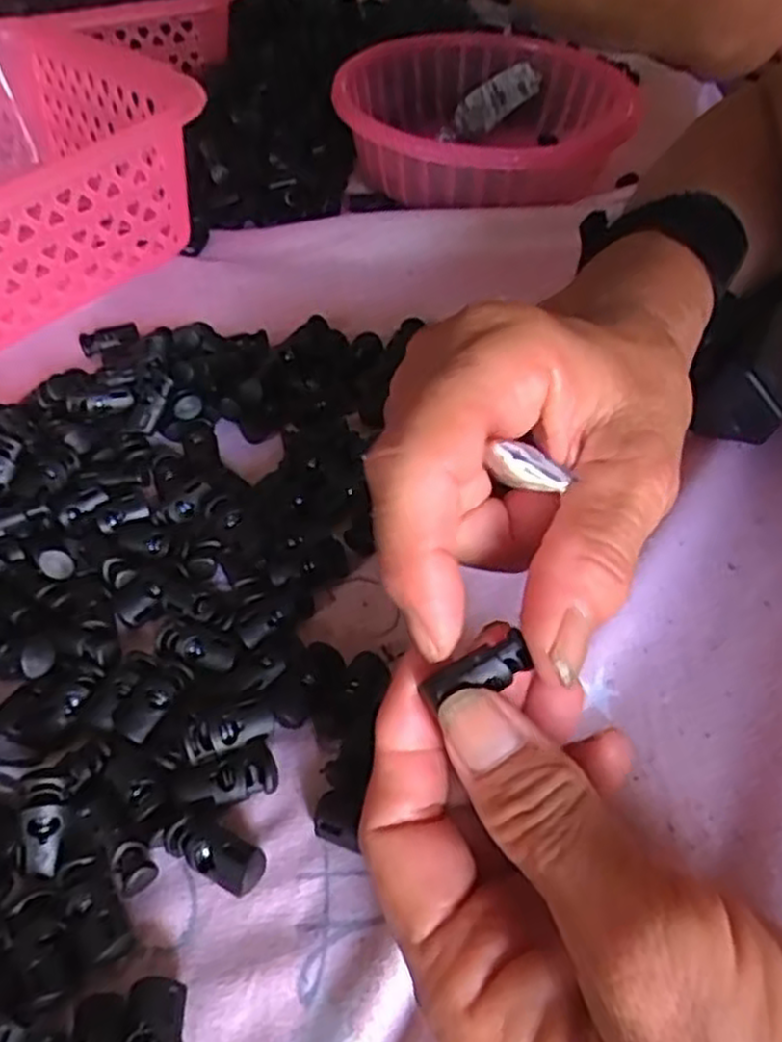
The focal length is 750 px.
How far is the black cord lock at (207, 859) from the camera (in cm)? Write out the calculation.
Opposite edges: (170, 825), (260, 880)
True size ≈ 2.9 cm
Size in pixels = √((260 - 170)² + (880 - 825)²) = 105 px
Depth = focal length × true size / size in pixels = 750 × 2.9 / 105 = 20.7 cm
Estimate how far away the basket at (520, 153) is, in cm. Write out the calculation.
Opposite edges: (332, 103), (639, 103)
True size ≈ 18.2 cm
Size in pixels = 639 - 332 = 307 px
Depth = focal length × true size / size in pixels = 750 × 18.2 / 307 = 44.5 cm
